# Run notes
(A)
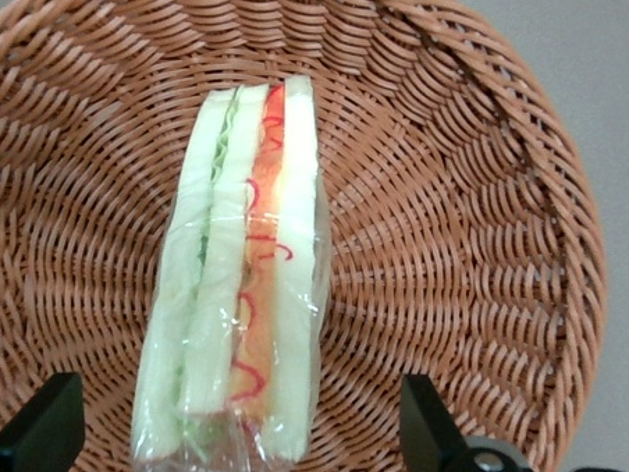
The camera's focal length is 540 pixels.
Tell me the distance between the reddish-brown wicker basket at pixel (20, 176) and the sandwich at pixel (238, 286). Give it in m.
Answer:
0.143 m
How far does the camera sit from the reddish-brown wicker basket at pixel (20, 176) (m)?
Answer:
0.239 m
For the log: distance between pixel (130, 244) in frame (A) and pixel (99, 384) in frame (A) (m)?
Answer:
0.071 m
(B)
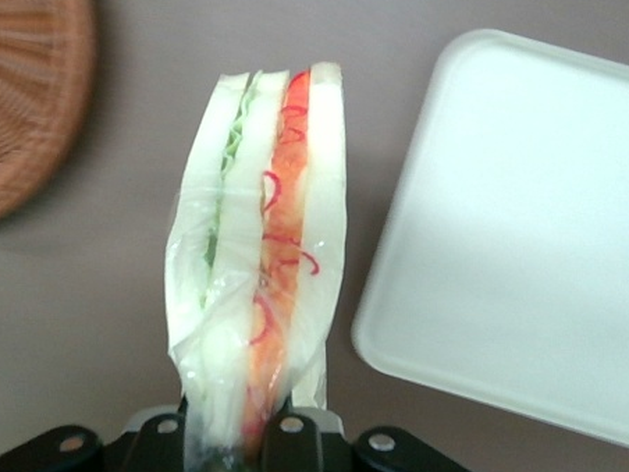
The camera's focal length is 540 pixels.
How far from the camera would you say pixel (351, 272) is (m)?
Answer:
0.425 m
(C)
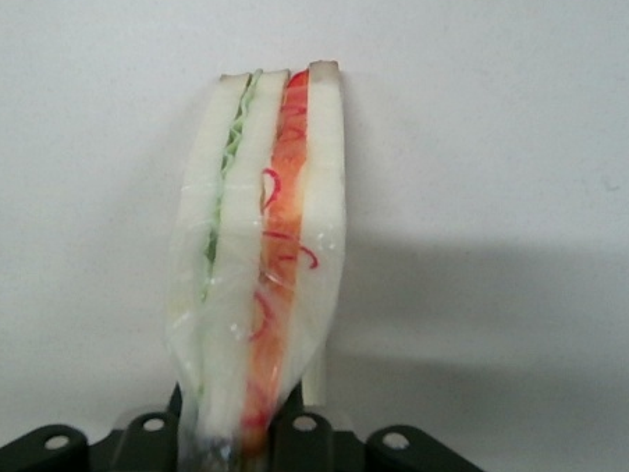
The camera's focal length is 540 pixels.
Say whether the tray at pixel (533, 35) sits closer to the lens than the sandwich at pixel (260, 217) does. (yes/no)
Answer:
No
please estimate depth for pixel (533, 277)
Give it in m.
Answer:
0.221 m
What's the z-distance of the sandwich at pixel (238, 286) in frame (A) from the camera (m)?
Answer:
0.161 m
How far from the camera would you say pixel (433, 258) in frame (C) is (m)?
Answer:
0.220 m
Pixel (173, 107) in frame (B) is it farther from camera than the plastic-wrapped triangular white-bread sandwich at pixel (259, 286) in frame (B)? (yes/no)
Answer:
Yes
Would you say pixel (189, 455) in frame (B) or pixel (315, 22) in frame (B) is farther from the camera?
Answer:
Pixel (315, 22) in frame (B)
